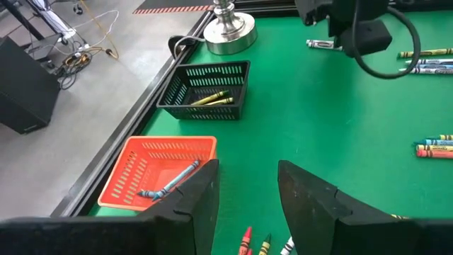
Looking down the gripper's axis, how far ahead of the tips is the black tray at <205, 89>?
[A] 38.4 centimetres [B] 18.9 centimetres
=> [A] 38.4 centimetres
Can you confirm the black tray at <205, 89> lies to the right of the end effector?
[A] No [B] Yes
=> [A] No
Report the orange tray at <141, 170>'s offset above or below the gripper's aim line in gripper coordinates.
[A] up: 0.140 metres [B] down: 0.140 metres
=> [B] down: 0.140 metres
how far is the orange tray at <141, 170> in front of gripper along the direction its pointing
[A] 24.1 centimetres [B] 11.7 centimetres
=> [A] 24.1 centimetres
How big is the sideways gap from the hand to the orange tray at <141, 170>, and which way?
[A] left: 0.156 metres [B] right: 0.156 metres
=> [A] left: 0.156 metres
